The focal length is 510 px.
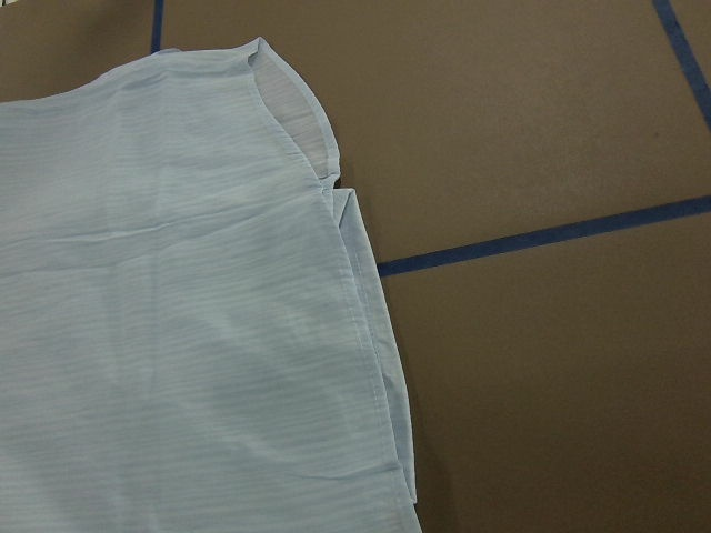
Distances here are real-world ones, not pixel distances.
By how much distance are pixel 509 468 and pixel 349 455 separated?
8.9cm

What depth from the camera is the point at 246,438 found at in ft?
1.041

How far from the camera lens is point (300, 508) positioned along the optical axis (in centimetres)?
29.6

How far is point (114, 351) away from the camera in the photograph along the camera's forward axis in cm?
36.5

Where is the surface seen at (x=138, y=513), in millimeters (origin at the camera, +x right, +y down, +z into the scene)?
(-136, 155, 318)

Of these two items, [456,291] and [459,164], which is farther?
[459,164]

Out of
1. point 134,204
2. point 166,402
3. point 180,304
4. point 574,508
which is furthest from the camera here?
point 134,204

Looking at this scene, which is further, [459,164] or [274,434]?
[459,164]

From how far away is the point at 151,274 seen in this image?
0.382 m

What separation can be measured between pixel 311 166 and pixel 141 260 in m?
0.148

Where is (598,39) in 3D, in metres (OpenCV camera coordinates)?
(0.166, -0.155, 0.352)

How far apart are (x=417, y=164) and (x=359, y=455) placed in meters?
0.194

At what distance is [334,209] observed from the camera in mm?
360

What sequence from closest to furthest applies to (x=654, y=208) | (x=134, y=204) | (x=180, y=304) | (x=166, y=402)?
(x=654, y=208)
(x=166, y=402)
(x=180, y=304)
(x=134, y=204)

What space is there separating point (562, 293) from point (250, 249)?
0.689ft

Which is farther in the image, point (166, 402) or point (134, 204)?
point (134, 204)

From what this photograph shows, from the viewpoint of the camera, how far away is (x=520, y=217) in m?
0.322

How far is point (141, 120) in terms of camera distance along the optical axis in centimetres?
44.6

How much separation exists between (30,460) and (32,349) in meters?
0.081

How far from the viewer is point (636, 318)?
284mm

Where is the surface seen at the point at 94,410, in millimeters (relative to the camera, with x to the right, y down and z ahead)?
(-180, 100, 352)

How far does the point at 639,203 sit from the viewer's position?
0.305 m

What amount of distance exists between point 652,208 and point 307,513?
0.268m
